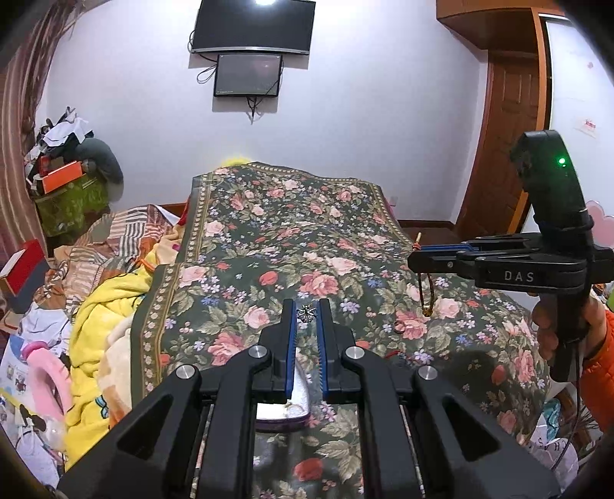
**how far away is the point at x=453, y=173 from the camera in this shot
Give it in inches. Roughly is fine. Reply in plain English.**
Approximately 74 inches.

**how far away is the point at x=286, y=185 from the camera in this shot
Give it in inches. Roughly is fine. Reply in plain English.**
Approximately 33 inches.

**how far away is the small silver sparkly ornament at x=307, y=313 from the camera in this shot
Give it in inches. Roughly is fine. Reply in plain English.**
Approximately 12 inches.

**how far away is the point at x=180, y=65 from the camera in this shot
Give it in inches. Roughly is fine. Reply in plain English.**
Approximately 38 inches.

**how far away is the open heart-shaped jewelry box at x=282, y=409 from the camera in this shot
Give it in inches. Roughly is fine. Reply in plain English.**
Approximately 7 inches.

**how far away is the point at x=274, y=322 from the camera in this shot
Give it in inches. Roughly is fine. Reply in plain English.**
Approximately 12 inches.

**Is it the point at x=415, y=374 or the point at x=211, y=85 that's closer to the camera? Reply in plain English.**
The point at x=415, y=374 is in front.

